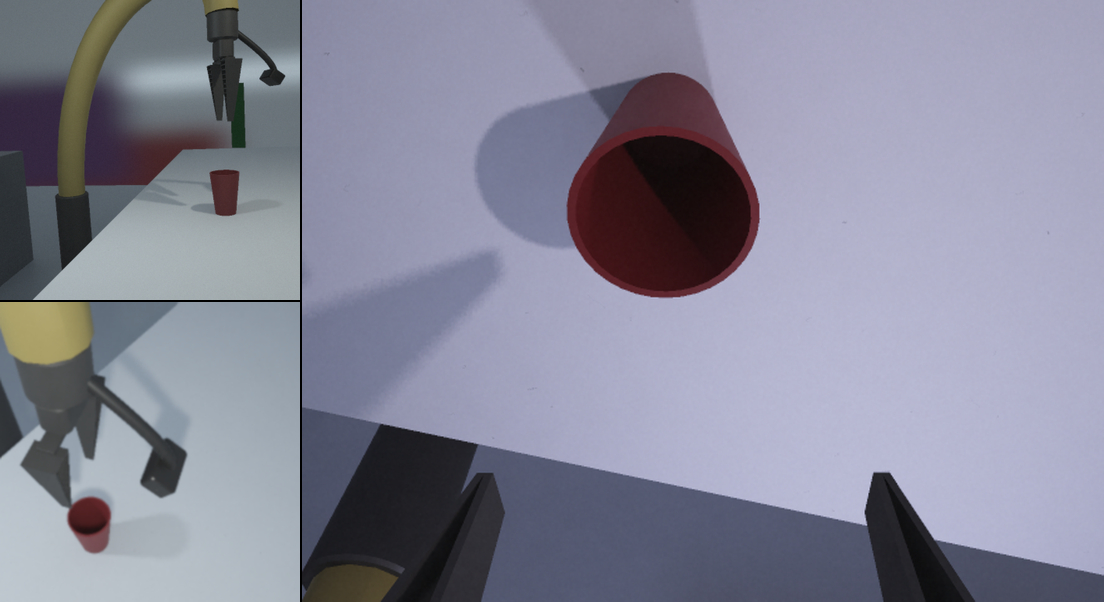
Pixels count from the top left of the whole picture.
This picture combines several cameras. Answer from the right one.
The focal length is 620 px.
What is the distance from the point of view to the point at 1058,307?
0.357m

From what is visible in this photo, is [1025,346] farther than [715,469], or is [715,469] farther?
[715,469]

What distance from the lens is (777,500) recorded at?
455 mm

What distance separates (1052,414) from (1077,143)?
19.2 centimetres

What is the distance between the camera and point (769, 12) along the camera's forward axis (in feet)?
0.860

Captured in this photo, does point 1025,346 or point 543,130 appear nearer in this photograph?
point 543,130

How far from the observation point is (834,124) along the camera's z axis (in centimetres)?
29.1

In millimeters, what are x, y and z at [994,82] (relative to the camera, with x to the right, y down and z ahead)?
(131, -98, 281)

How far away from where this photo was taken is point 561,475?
1.876 m

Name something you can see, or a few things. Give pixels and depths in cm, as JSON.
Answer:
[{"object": "cup", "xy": [664, 193], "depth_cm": 28.0}]

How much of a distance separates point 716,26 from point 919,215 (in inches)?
5.47

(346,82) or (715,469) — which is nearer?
(346,82)

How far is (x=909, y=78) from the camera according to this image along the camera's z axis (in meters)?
0.280

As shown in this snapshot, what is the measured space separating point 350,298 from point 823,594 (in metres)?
2.331

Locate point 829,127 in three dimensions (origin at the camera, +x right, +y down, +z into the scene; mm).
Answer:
(59, -81, 292)

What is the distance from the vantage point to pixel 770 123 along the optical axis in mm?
290

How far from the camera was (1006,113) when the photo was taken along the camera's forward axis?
290mm

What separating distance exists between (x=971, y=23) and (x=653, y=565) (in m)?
2.178
